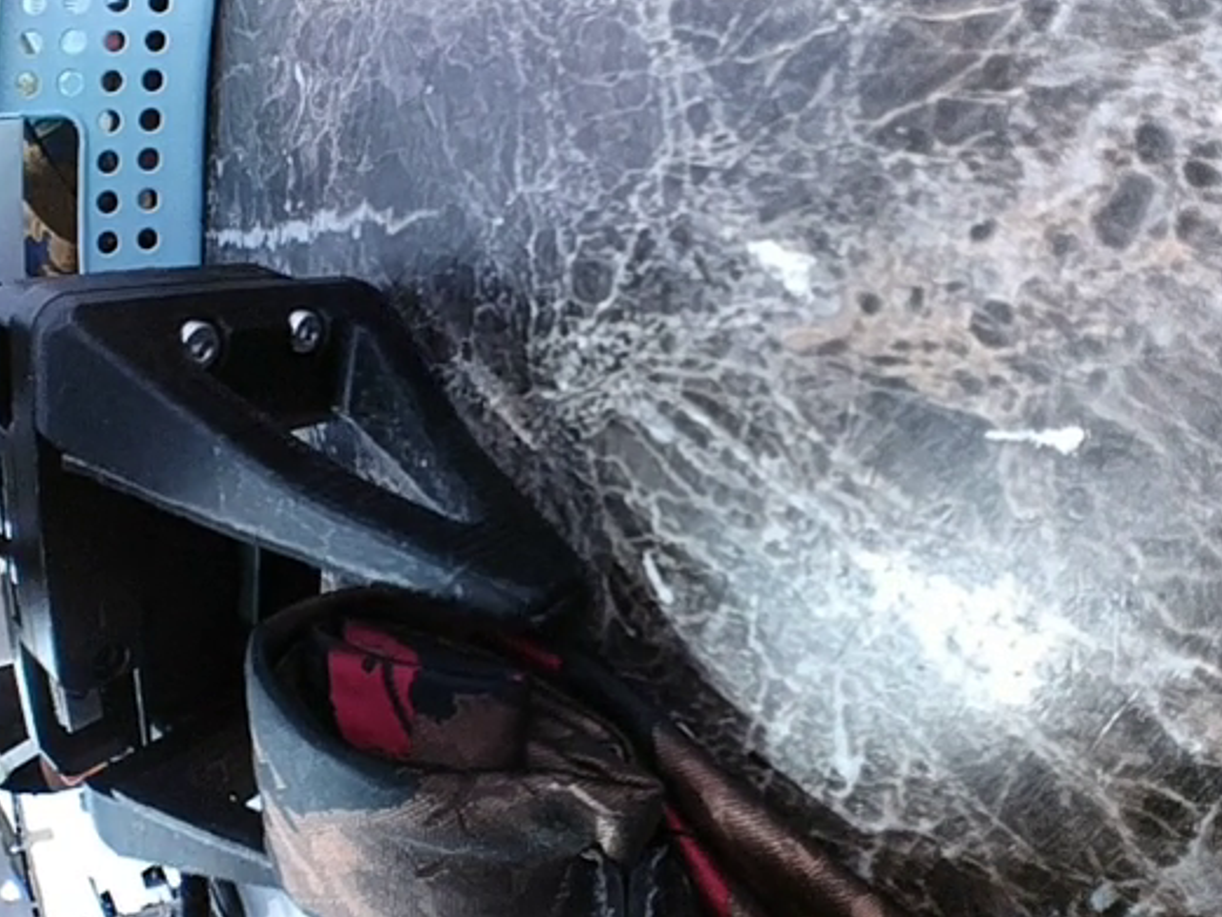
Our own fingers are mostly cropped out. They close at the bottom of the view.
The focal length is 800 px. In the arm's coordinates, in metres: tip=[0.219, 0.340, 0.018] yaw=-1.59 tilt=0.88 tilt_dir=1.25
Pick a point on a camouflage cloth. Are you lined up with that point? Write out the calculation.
Camouflage cloth: at (50, 146)
Where the gripper would land if lowered vertically: (623, 885)
Gap right in the image ≈ -0.241 m
Gap up in the image ≈ 0.138 m
Image right, in the arm's axes = (cos(yaw), sin(yaw)) = (cos(-1.59), sin(-1.59)) = (-0.019, -1.000)
Image up, in the arm's axes = (-sin(yaw), cos(yaw)) = (1.000, -0.019)
Move = gap right * image right + gap up * image up = -0.241 * (-0.019, -1.000) + 0.138 * (1.000, -0.019) = (0.143, 0.238) m
New position = tip + move = (0.219, 0.340) + (0.143, 0.238) = (0.362, 0.578) m
Distance to move = sqrt(0.143^2 + 0.238^2) = 0.278 m
Lined up (within 0.02 m)? 0.278 >= 0.02, so no
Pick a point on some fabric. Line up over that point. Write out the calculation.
Fabric: at (442, 756)
Where the gripper would land if lowered vertically: (623, 885)
Gap right in the image ≈ -0.015 m
Gap up in the image ≈ 0.019 m
Image right, in the arm's axes = (cos(yaw), sin(yaw)) = (cos(-1.59), sin(-1.59)) = (-0.019, -1.000)
Image up, in the arm's axes = (-sin(yaw), cos(yaw)) = (1.000, -0.019)
Move = gap right * image right + gap up * image up = -0.015 * (-0.019, -1.000) + 0.019 * (1.000, -0.019) = (0.019, 0.015) m
New position = tip + move = (0.219, 0.340) + (0.019, 0.015) = (0.238, 0.355) m
Distance to move = sqrt(0.019^2 + 0.015^2) = 0.024 m
Lined up before the move (within 0.02 m)? 0.024 >= 0.02, so no
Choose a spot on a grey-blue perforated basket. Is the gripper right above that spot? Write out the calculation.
Grey-blue perforated basket: at (97, 41)
Where the gripper would land if lowered vertically: (623, 885)
Gap right in the image ≈ -0.229 m
Gap up in the image ≈ 0.173 m
Image right, in the arm's axes = (cos(yaw), sin(yaw)) = (cos(-1.59), sin(-1.59)) = (-0.019, -1.000)
Image up, in the arm's axes = (-sin(yaw), cos(yaw)) = (1.000, -0.019)
Move = gap right * image right + gap up * image up = -0.229 * (-0.019, -1.000) + 0.173 * (1.000, -0.019) = (0.177, 0.226) m
New position = tip + move = (0.219, 0.340) + (0.177, 0.226) = (0.396, 0.566) m
Distance to move = sqrt(0.177^2 + 0.226^2) = 0.287 m
Lined up (within 0.02 m)? 0.287 >= 0.02, so no
